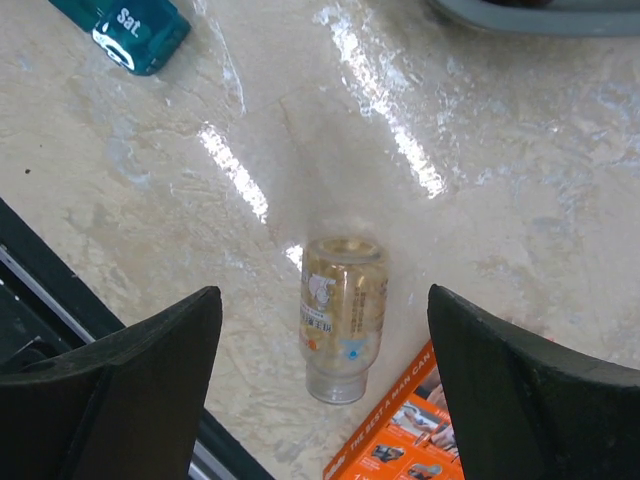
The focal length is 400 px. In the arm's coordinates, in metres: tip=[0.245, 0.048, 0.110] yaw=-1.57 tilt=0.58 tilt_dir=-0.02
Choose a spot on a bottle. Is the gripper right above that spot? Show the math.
Bottle: pixel (345, 275)
Spot straight below the gripper: (323, 226)
Gap right in the image ≈ 0.011 m
Gap up in the image ≈ -0.015 m
Image right, in the arm's axes = (cos(yaw), sin(yaw)) = (cos(-1.57), sin(-1.57)) = (0.001, -1.000)
Image up, in the arm's axes = (-sin(yaw), cos(yaw)) = (1.000, 0.001)
Move = gap right × image right + gap up × image up = 0.011 × (0.001, -1.000) + (-0.015) × (1.000, 0.001) = (-0.015, -0.011) m
Target = tip + move = (0.245, 0.048) + (-0.015, -0.011) = (0.230, 0.037) m
Length of the move = √((-0.015)² + (-0.011)²) = 0.019 m
Lined up (within 0.02 m)? 0.019 < 0.02, so yes
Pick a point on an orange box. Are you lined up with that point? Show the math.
Orange box: pixel (405, 440)
Spot straight below the gripper: (323, 226)
Gap right in the image ≈ 0.057 m
Gap up in the image ≈ -0.148 m
Image right, in the arm's axes = (cos(yaw), sin(yaw)) = (cos(-1.57), sin(-1.57)) = (0.001, -1.000)
Image up, in the arm's axes = (-sin(yaw), cos(yaw)) = (1.000, 0.001)
Move = gap right × image right + gap up × image up = 0.057 × (0.001, -1.000) + (-0.148) × (1.000, 0.001) = (-0.148, -0.057) m
Target = tip + move = (0.245, 0.048) + (-0.148, -0.057) = (0.097, -0.009) m
Length of the move = √((-0.148)² + (-0.057)²) = 0.159 m
Lined up (within 0.02 m)? 0.159 ≥ 0.02, so no
